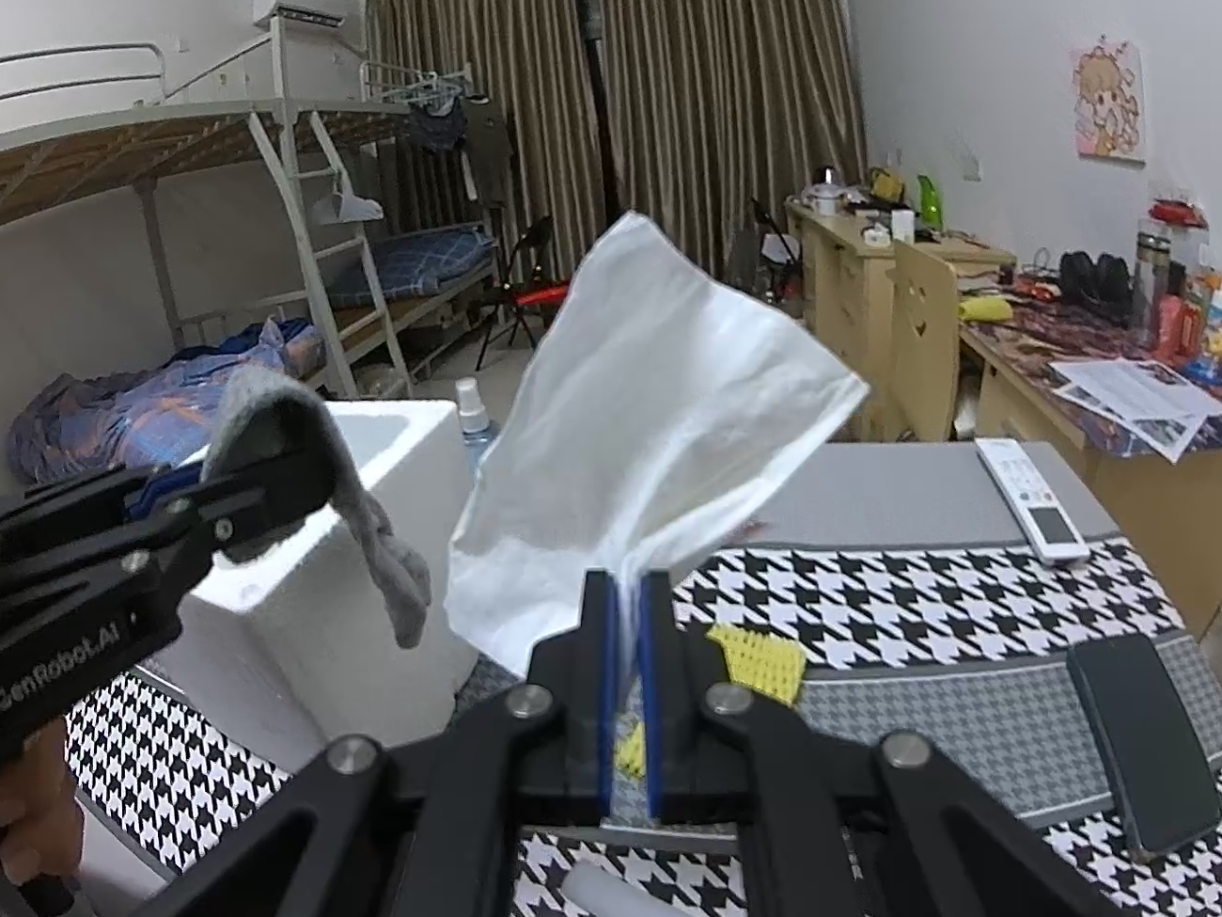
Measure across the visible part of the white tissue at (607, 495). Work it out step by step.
Real span ≈ 10.4 cm
Opposite edges: (493, 660), (747, 296)
Span in pixels = √((747 - 493)² + (660 - 296)²) = 444 px
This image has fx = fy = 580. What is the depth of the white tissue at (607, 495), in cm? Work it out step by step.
Depth = focal length · real span / span in pixels = 580 · 10.4 / 444 = 13.6 cm
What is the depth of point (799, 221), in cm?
293.4
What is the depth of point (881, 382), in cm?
174.7
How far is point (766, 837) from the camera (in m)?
0.051
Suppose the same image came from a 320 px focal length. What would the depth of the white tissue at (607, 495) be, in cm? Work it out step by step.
Depth = focal length · real span / span in pixels = 320 · 10.4 / 444 = 7.5 cm
